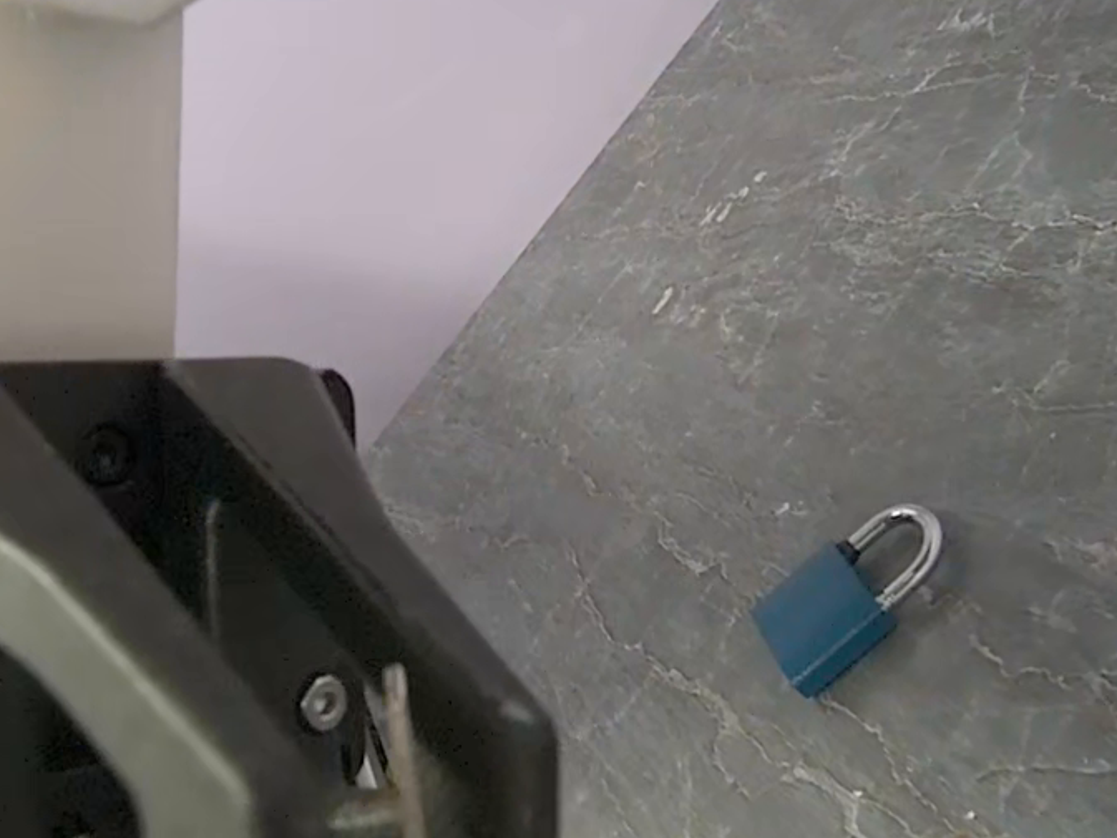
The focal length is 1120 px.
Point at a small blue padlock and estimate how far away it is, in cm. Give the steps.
Location: (827, 618)
Edges: (776, 658), (937, 519)
Size in the image = sqrt((937 - 776)**2 + (658 - 519)**2) = 213 px
Physical size ~ 6.4 cm
Depth = focal length * physical size / size in the image = 1120 * 6.4 / 213 = 33.7 cm
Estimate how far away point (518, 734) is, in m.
0.095
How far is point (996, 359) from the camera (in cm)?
36.4
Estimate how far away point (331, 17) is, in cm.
63.9
